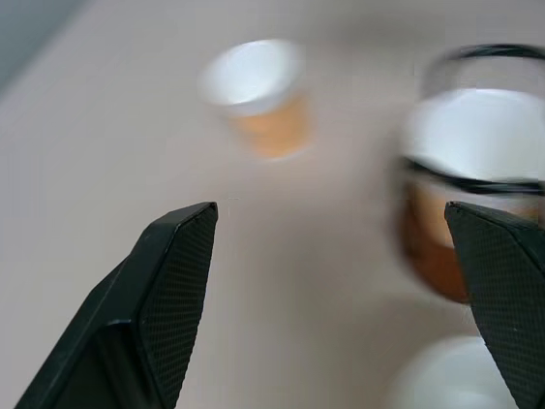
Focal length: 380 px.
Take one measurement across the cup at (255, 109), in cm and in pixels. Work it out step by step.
True size ≈ 10.1 cm
Opposite edges: (251, 41), (259, 155)
Size in pixels = √((259 - 251)² + (155 - 41)²) = 114 px
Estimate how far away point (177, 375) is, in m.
0.073
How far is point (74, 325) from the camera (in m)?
0.060
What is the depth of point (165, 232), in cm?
7.6
